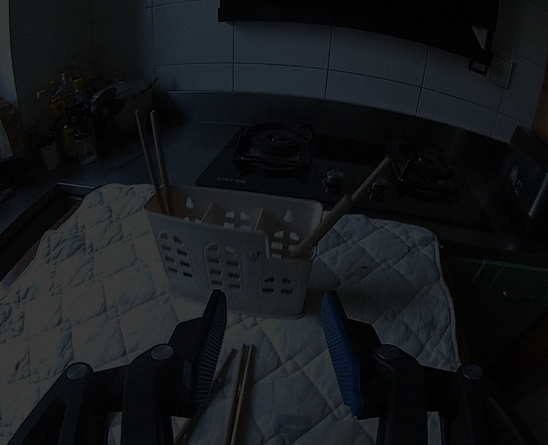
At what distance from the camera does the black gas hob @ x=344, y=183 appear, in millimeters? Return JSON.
{"answer_mm": 707}
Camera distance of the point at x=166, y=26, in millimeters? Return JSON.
{"answer_mm": 853}
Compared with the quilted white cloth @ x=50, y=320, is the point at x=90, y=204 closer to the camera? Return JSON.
{"answer": false}
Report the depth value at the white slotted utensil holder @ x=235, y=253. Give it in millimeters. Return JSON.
{"answer_mm": 306}
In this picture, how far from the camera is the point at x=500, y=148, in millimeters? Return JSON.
{"answer_mm": 842}
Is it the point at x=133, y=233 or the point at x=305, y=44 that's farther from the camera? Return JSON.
{"answer": "point at x=305, y=44"}
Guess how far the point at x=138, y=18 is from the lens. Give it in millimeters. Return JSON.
{"answer_mm": 836}
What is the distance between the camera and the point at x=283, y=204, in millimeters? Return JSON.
{"answer_mm": 334}
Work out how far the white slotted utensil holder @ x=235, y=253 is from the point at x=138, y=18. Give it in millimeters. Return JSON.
{"answer_mm": 1094}
